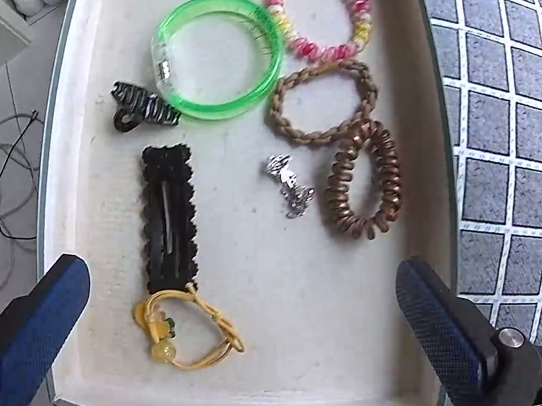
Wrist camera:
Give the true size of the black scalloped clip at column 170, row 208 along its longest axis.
0.077m.
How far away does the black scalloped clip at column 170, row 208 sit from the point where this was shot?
0.196m.
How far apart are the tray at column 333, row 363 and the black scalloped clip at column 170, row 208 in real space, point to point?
0.126m.
